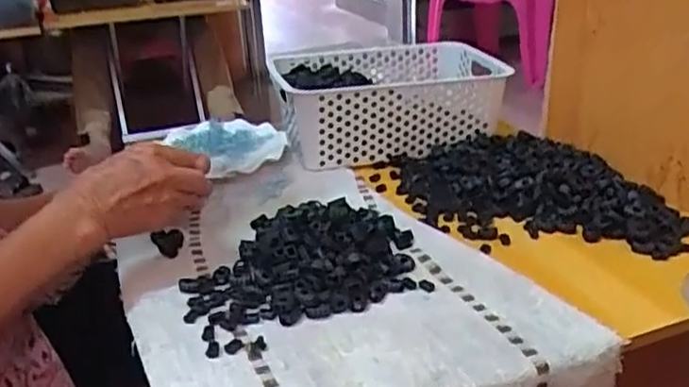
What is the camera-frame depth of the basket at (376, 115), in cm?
100.9
